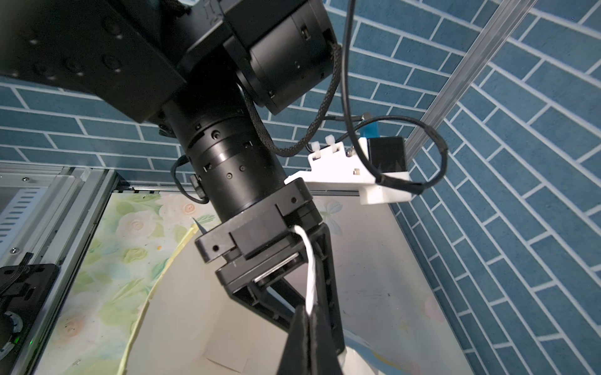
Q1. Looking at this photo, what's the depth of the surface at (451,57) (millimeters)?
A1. Roughly 429 millimeters

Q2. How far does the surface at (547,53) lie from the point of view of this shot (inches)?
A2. Roughly 13.6 inches

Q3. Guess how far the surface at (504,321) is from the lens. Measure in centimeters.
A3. Roughly 39.4 centimeters

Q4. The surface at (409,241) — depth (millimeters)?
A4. Roughly 611 millimeters

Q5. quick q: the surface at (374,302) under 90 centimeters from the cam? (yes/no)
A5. Yes

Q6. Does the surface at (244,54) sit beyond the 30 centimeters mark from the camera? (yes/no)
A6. No

